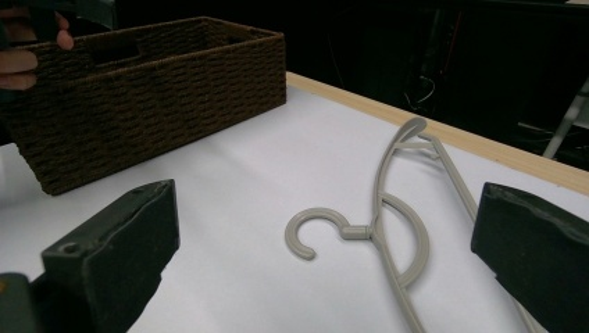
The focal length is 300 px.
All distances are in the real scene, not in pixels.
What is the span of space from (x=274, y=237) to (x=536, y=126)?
6.833ft

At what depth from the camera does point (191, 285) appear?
26.2 centimetres

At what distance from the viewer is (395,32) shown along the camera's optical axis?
49.44 inches

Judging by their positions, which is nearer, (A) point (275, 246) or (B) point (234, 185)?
(A) point (275, 246)

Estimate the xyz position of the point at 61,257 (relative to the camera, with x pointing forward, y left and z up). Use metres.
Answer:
(0.054, 0.042, -0.016)

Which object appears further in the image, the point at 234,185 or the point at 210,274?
the point at 234,185

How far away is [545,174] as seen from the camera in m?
0.397

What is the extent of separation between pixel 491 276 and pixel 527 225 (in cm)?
23.2

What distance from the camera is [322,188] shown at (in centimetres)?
36.0

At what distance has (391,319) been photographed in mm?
231

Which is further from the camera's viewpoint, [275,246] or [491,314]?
[275,246]

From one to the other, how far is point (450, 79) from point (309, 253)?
1594 mm

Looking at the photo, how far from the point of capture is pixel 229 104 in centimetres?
46.6

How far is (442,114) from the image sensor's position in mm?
1669

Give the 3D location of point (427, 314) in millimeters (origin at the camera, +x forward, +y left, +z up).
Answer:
(233, -103, -115)

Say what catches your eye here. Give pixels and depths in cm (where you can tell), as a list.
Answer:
- table [221, 203]: 34.5 cm
- hanger [379, 208]

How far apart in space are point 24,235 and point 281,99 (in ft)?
1.292

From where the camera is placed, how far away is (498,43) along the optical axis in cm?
133.0
